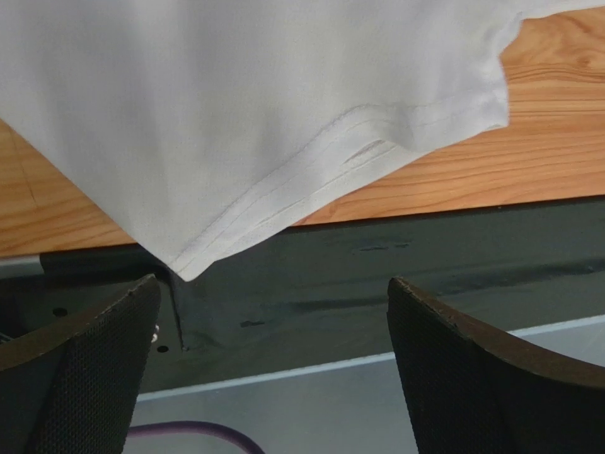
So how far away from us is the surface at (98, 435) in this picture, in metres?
It's roughly 0.093 metres from the lens.

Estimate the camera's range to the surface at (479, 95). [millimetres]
Approximately 176 millimetres.

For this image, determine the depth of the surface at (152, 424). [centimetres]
That's 27.3 centimetres.

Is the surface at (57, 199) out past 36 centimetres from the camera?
No

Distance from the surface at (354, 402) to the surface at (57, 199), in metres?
Estimated: 0.271 metres.

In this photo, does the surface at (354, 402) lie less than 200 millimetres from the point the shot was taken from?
No

